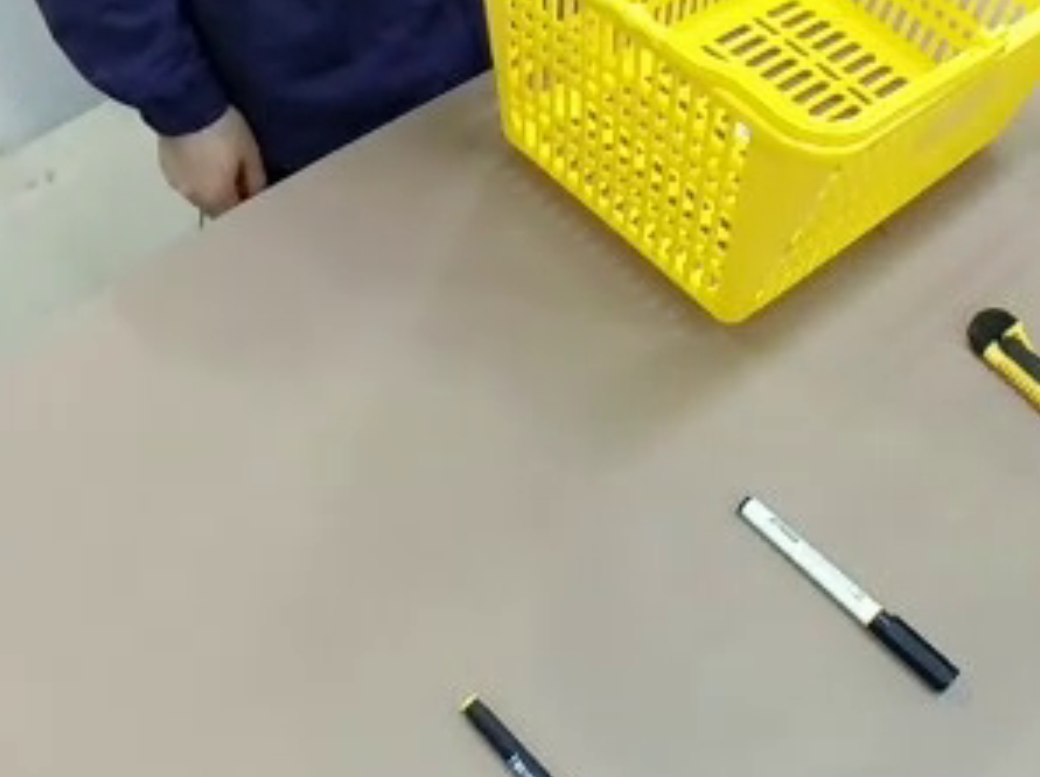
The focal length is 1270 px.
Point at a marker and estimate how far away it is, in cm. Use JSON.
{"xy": [891, 631], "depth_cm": 60.3}
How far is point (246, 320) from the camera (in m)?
0.65
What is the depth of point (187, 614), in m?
0.57
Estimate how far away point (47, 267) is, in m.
1.73
